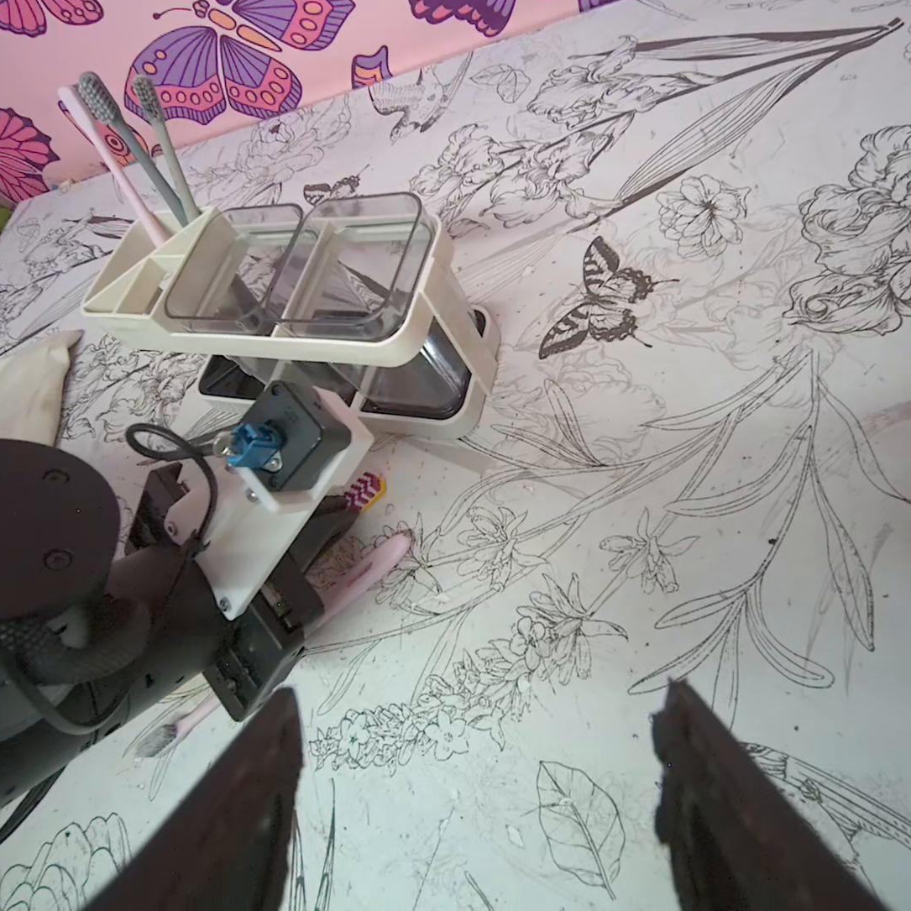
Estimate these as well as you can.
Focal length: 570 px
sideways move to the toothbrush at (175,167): Left by 182 mm
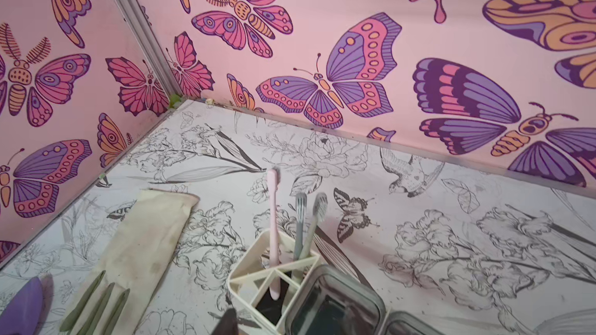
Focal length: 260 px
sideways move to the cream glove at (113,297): Left by 261 mm
